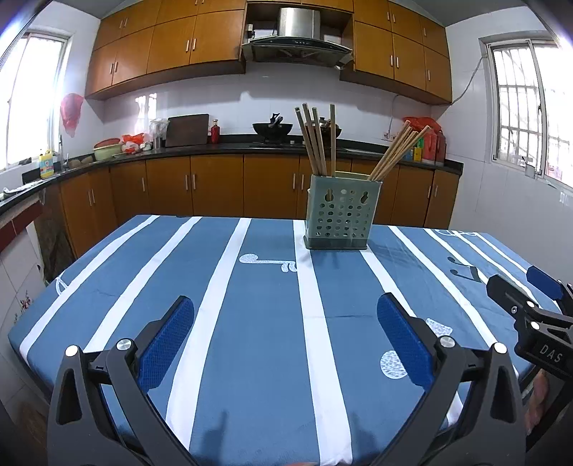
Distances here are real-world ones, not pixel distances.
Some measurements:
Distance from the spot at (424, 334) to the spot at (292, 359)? 0.169 m
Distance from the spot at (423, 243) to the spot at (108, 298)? 0.668 m
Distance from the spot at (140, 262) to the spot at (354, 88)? 2.238 m
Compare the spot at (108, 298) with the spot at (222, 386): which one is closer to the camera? the spot at (222, 386)
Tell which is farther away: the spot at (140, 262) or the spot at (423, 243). the spot at (423, 243)
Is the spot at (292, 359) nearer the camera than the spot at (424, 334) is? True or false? false
